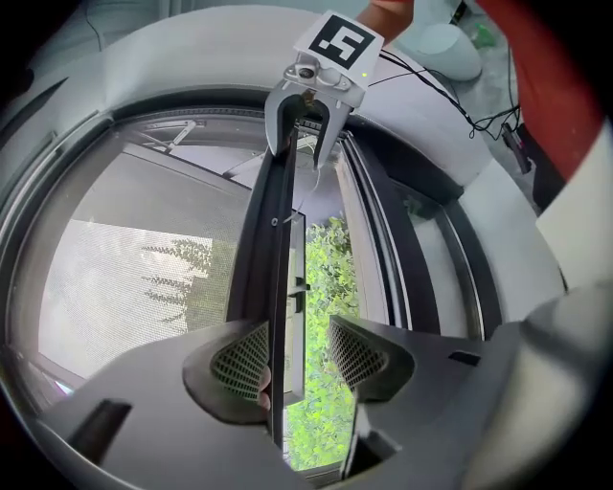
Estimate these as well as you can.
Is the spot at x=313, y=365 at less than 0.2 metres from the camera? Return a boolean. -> false
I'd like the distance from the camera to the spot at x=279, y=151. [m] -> 0.159
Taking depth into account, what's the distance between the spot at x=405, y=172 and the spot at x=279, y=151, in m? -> 0.509
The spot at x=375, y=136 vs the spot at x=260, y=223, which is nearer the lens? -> spot at x=260, y=223
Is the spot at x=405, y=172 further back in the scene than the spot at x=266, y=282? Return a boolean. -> true
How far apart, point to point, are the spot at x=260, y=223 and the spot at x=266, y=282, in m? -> 0.050
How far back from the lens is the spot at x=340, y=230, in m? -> 0.538
